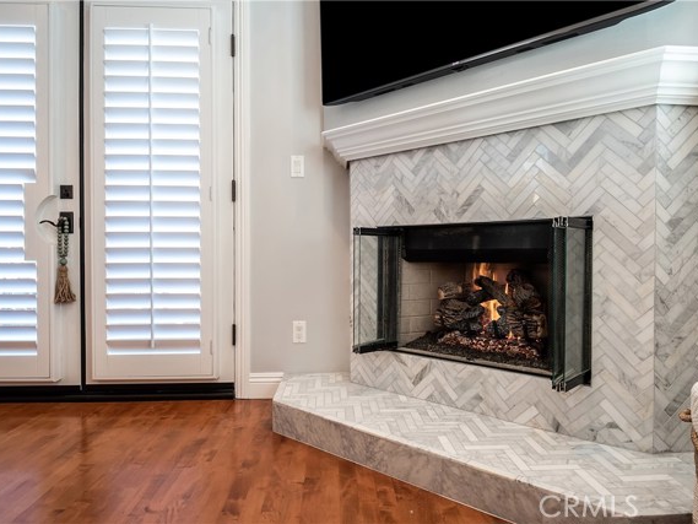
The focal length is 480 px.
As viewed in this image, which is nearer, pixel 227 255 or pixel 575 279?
pixel 575 279

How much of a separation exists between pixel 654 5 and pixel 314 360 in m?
2.05

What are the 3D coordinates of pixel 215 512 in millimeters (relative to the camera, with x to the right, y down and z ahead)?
(-396, 743, 1424)

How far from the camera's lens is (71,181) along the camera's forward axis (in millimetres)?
2593

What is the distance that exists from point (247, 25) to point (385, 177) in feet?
3.84

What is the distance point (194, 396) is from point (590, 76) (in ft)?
7.63

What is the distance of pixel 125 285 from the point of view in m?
2.52

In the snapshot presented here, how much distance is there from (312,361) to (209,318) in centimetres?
59

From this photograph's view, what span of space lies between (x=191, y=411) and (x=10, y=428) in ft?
2.54

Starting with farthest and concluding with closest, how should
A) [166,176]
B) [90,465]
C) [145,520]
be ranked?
[166,176]
[90,465]
[145,520]

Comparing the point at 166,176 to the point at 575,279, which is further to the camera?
the point at 166,176

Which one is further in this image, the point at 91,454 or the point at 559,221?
the point at 91,454

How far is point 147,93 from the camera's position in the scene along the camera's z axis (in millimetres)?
2503

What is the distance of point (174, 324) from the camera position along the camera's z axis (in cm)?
252

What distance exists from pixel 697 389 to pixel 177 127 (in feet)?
8.03

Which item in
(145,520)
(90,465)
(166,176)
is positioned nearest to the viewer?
(145,520)

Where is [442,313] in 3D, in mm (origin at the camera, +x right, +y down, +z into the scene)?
(440, 243, 2233)

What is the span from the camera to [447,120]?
187cm

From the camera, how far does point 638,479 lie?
1.30 metres

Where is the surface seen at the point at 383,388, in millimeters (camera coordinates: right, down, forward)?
(160, 585, 2204)

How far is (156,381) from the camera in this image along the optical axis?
255 cm

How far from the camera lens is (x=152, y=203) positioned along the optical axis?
8.25 ft

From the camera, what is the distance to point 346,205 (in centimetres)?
257
